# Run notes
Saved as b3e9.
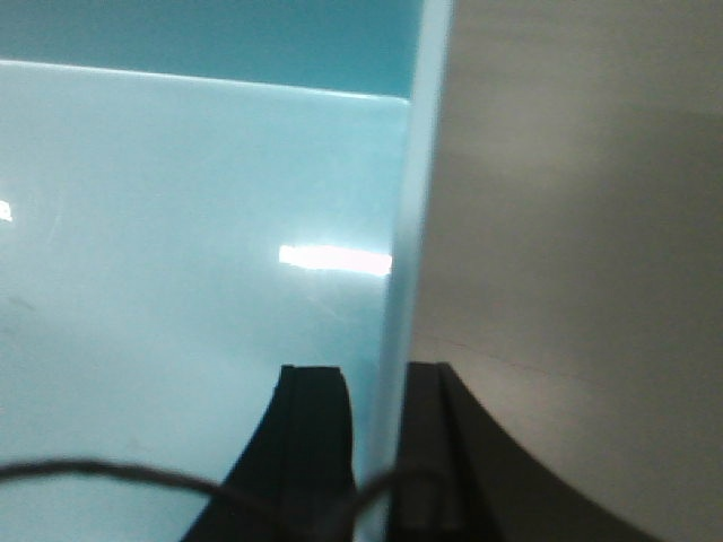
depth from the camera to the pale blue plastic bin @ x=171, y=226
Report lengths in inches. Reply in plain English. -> The camera sees the pale blue plastic bin @ x=171, y=226 at a depth of 7.7 in.
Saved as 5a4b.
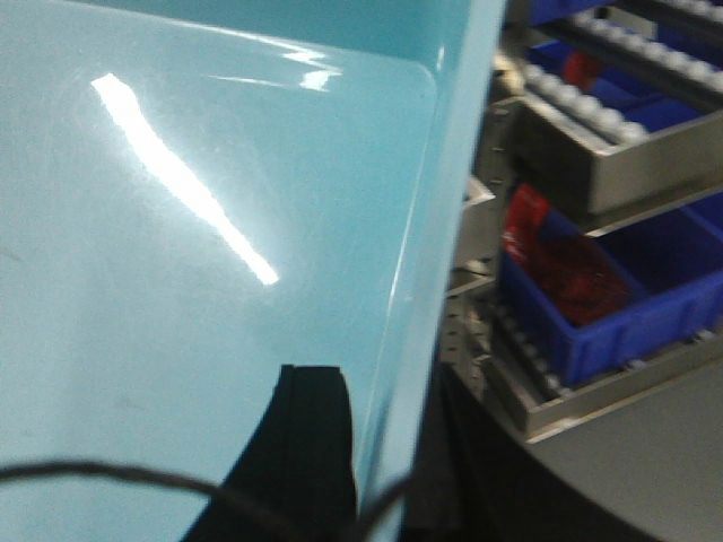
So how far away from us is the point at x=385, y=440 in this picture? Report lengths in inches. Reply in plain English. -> The distance between the lens and the point at x=385, y=440 is 3.8 in.
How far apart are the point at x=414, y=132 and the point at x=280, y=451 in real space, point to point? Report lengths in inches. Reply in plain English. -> From the point at x=414, y=132 to the point at x=280, y=451 it is 5.8 in.
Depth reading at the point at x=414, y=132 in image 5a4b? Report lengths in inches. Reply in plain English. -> The camera's distance to the point at x=414, y=132 in image 5a4b comes out to 8.2 in.
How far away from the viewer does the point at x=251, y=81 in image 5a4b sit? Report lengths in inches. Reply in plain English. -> The scene depth at the point at x=251, y=81 in image 5a4b is 8.2 in.
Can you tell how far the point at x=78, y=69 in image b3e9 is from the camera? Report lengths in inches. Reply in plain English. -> Measured from the camera, the point at x=78, y=69 in image b3e9 is 8.2 in away.
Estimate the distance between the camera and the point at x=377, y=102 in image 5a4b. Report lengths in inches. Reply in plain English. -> Seen from the camera, the point at x=377, y=102 in image 5a4b lies at a depth of 8.3 in.
